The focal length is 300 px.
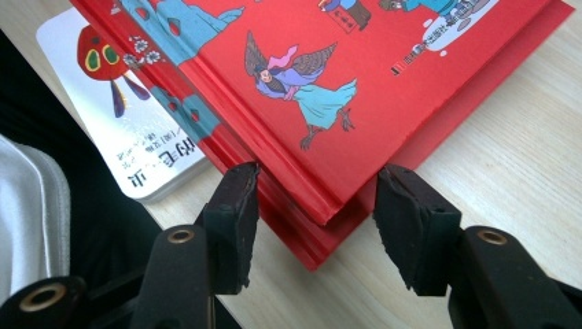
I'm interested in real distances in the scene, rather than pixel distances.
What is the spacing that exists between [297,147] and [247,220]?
0.089 feet

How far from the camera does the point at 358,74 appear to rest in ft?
0.313

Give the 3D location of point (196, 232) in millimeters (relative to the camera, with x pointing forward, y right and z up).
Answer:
(64, -20, -15)

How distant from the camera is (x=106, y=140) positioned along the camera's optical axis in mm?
143

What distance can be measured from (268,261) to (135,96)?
10.4 cm

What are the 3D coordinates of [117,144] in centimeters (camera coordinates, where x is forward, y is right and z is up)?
(14.1, -8.2, 0.9)

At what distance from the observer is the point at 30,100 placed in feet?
0.762

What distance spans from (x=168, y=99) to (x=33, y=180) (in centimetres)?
10.6

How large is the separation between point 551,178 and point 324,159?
0.407 feet

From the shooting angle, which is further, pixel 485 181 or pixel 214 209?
pixel 485 181

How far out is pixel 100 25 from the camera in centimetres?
15.2

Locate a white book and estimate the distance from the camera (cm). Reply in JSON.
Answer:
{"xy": [117, 103], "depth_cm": 14.9}

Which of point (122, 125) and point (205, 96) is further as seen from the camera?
point (122, 125)

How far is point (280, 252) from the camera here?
13.1 centimetres

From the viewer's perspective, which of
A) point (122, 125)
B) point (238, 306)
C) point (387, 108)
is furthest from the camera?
point (122, 125)

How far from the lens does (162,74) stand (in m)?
0.139

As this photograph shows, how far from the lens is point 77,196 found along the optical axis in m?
0.209

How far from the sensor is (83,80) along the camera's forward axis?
0.511 feet
